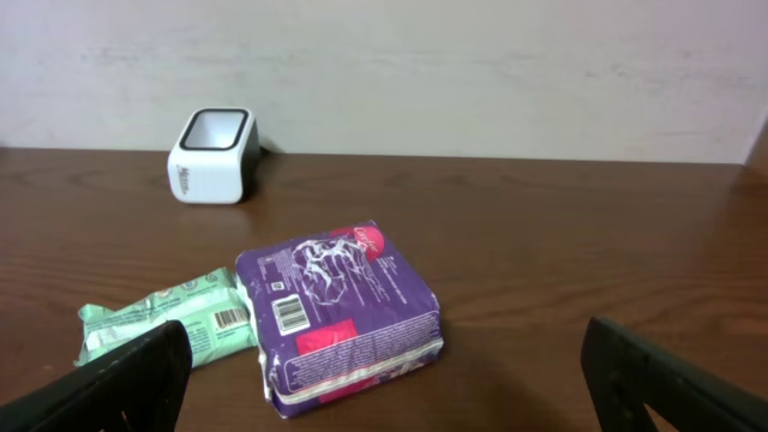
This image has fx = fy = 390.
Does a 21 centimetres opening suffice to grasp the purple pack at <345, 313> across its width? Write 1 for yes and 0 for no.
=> 1
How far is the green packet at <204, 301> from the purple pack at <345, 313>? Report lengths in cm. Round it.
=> Roughly 12 centimetres.
